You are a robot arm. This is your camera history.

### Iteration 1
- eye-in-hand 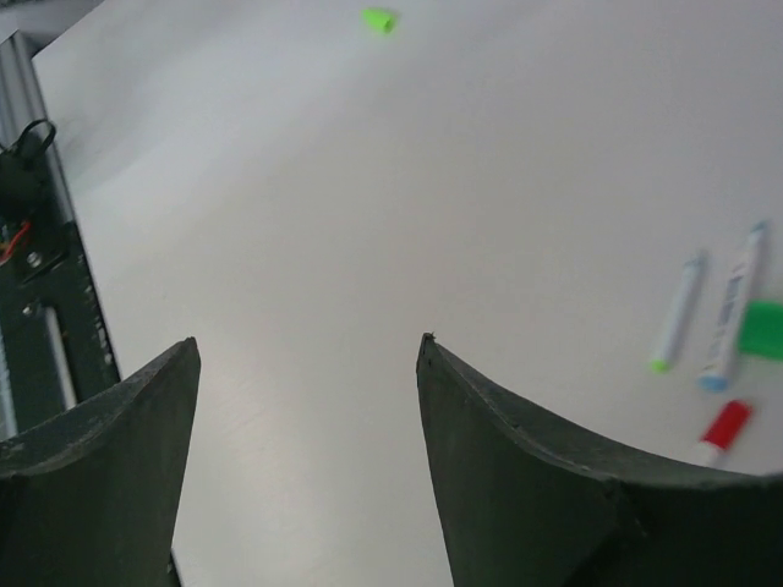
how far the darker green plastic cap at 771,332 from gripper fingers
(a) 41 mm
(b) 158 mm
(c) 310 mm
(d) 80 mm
c

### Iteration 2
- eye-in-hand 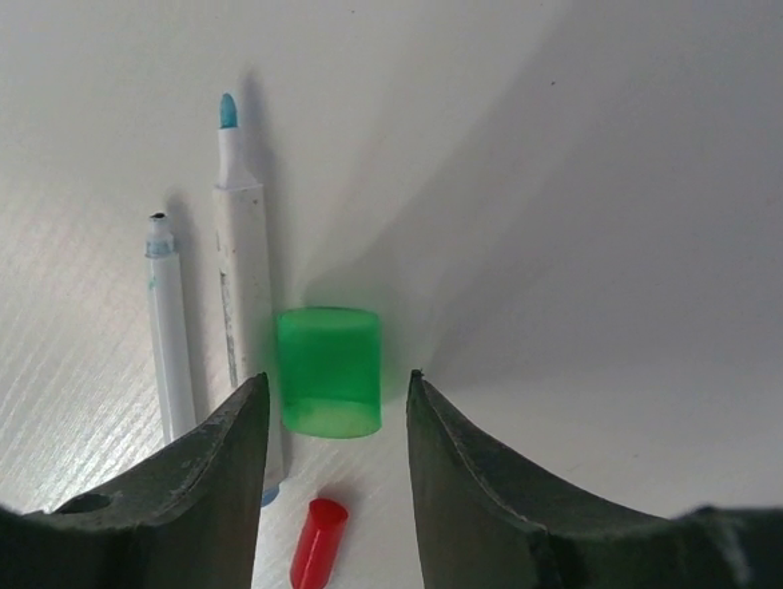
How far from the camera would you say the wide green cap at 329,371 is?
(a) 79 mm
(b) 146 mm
b
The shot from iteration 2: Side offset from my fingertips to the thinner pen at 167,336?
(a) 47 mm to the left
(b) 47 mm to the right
a
